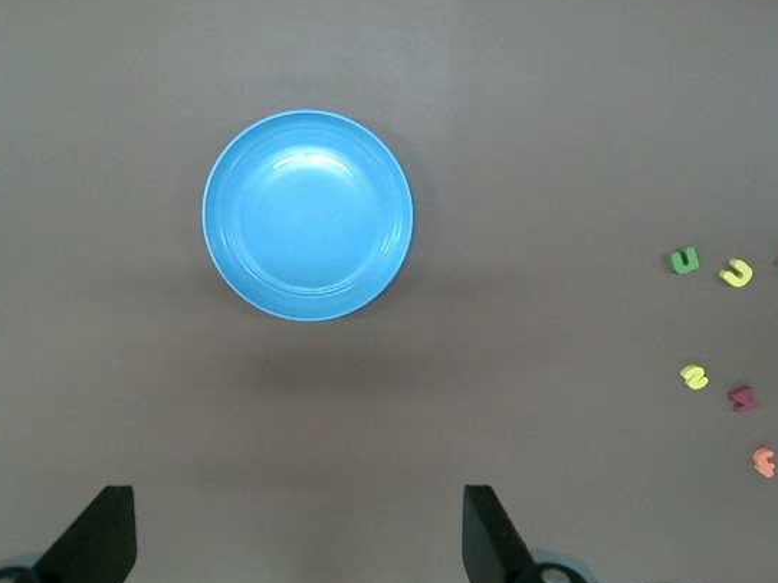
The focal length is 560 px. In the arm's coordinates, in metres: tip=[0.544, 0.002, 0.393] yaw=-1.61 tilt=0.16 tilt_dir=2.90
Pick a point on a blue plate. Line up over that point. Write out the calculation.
Blue plate: at (309, 215)
Spot straight below the gripper: (337, 249)
Offset right in the image ≈ -0.025 m
Offset up in the image ≈ 0.034 m
Image right, in the arm's axes = (cos(yaw), sin(yaw)) = (cos(-1.61), sin(-1.61)) = (-0.039, -0.999)
Image up, in the arm's axes = (-sin(yaw), cos(yaw)) = (0.999, -0.039)
Move = offset right × image right + offset up × image up = -0.025 × (-0.039, -0.999) + 0.034 × (0.999, -0.039) = (0.035, 0.024) m
New position = tip + move = (0.544, 0.002) + (0.035, 0.024) = (0.579, 0.026) m
Length of the move = √(0.035² + 0.024²) = 0.042 m
Lined up to begin with (within 0.02 m)? 0.042 ≥ 0.02, so no
